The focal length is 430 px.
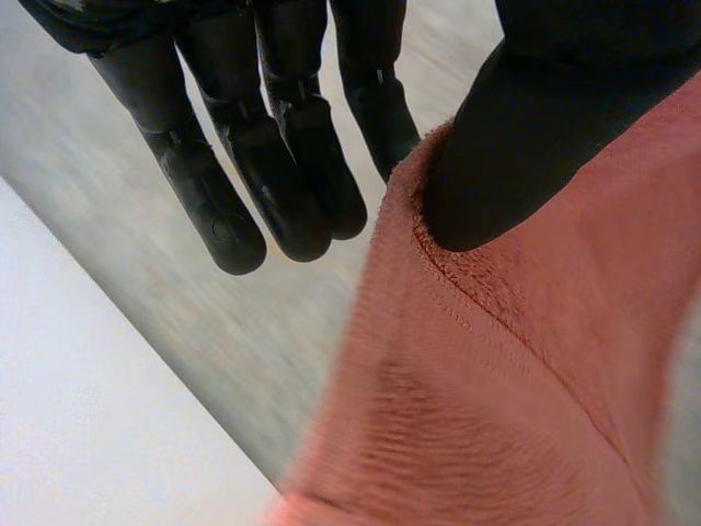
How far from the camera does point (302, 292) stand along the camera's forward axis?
1.887 feet

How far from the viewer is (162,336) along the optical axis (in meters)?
0.609

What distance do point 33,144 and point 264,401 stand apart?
58.8cm

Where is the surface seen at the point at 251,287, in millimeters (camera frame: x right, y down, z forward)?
(-138, 29, 592)

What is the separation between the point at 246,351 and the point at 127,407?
0.154 m

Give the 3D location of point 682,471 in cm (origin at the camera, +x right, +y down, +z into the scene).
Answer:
(35.1, 21.7, 45.2)

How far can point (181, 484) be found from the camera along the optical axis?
47.9 centimetres

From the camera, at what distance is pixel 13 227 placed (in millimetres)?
625

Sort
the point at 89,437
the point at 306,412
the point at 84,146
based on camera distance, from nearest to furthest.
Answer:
the point at 89,437
the point at 306,412
the point at 84,146

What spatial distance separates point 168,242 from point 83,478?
32.2 cm

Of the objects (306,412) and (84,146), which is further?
(84,146)

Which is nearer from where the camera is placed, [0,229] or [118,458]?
[118,458]

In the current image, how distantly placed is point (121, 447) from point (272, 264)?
0.909 feet

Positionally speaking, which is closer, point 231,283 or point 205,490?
point 205,490

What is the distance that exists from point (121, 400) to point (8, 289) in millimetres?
202

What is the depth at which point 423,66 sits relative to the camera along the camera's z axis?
0.591m

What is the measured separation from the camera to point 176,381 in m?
0.587

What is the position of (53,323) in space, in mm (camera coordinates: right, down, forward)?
(-376, 72, 537)

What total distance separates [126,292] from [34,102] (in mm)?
392

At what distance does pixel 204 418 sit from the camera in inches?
22.30

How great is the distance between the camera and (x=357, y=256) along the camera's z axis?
1.860 ft

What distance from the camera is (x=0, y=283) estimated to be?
532 millimetres

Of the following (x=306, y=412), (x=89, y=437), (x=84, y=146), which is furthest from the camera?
(x=84, y=146)
